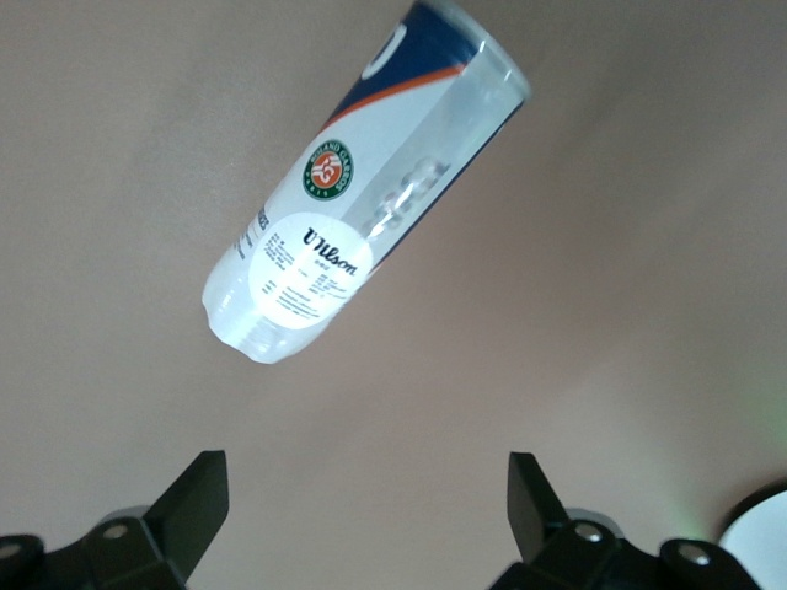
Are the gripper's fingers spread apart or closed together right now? The gripper's fingers are spread apart.
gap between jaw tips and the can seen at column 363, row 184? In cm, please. 13.7 cm
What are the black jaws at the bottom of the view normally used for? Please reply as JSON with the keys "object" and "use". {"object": "gripper jaws", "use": "grasping and holding objects"}
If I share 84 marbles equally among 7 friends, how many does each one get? Each friend gets 12 marbles.
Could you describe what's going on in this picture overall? A clear plastic tube with a navy, orange and white label lies at an angle on a plain beige-grey surface. Two black gripper fingers reach in from the bottom corners, and part of a round white object shows at the lower right edge.
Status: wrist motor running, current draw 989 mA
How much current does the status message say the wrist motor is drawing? 989 mA
